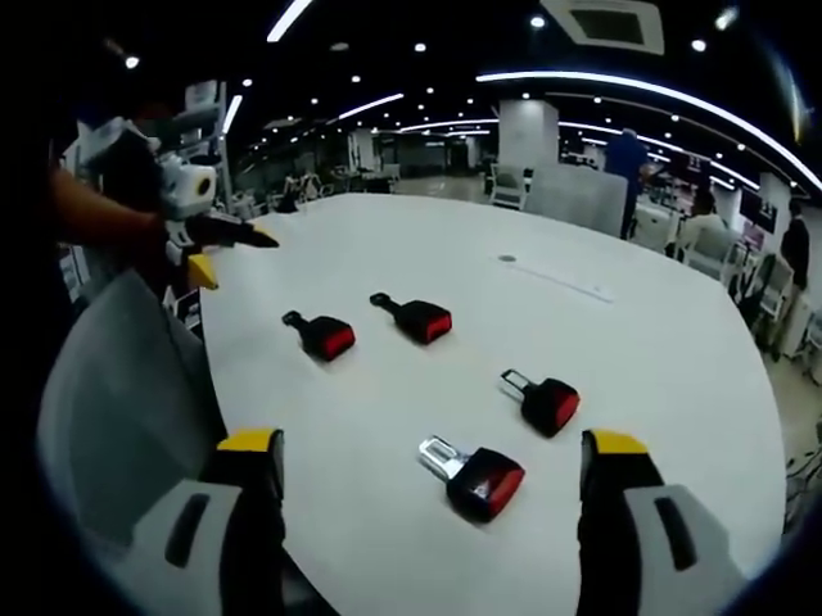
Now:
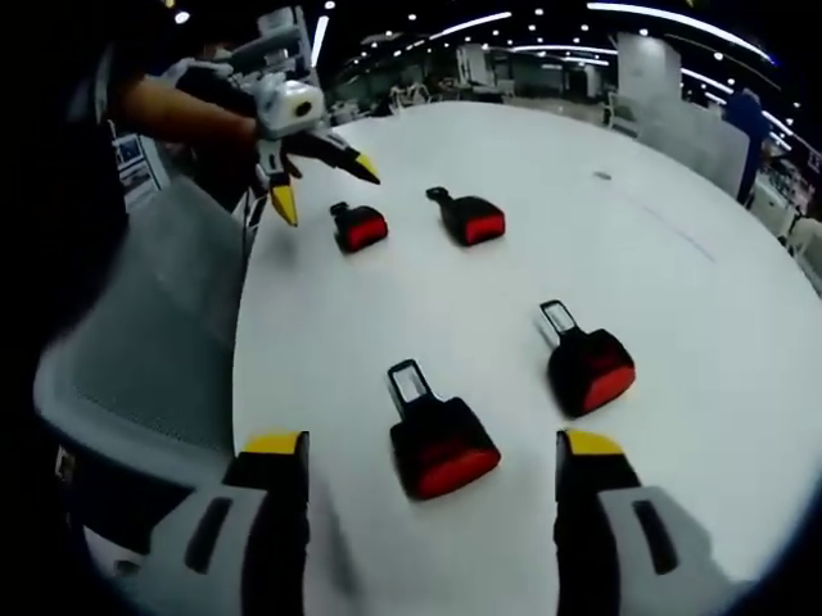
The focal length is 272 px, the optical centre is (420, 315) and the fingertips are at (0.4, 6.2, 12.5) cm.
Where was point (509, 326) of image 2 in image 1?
[483, 395]
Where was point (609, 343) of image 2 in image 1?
[556, 385]
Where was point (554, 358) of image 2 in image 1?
[523, 406]
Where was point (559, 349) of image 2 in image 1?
[525, 399]
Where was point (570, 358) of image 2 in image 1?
[537, 402]
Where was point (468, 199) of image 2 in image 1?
[414, 303]
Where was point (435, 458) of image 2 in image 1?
[490, 486]
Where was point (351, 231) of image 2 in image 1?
[324, 343]
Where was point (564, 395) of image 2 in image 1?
[539, 426]
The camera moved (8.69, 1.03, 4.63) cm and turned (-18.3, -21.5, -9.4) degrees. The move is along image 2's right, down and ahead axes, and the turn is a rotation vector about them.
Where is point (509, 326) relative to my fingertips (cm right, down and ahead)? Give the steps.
Match in image 1: (483, 395)
Lens distortion: small
Without the rotation = (483, 395) rotated by (18.3, 21.5, 9.4) degrees = (591, 330)
Parallax in x = 591 − 509 = 82 px
Pixels from centre = 591 − 420 = 171 px
Depth = (focal length × move right − pixels from centre × move ahead) / parallax = (272 × 8.69 − 171 × 4.63) / 82 = (2363.68 − 791.73) / 82 = 1571.95 / 82 = 19.2 cm
Right of the camera ≈ 6.4 cm
Down from the camera ≈ 0.8 cm
From the fingertips = (right, down, depth) − fingertips = (6.4, 0.8, 19.2) − (0.4, 6.2, 12.5) = (6.0, -5.4, 6.7) cm
Between the fingers? no
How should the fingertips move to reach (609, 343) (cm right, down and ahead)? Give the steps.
Match in image 1: (556, 385)
Lens distortion: too large to triangulate
Depth by eye ≈ 14.0 cm
Right of the camera ≈ 11.8 cm
Down from the camera ≈ 1.8 cm
From the fingertips = (right, down, depth) − fingertips = (11.8, 1.8, 14.0) − (0.4, 6.2, 12.5) = (11.4, -4.4, 1.5) cm
Between the fingers? no
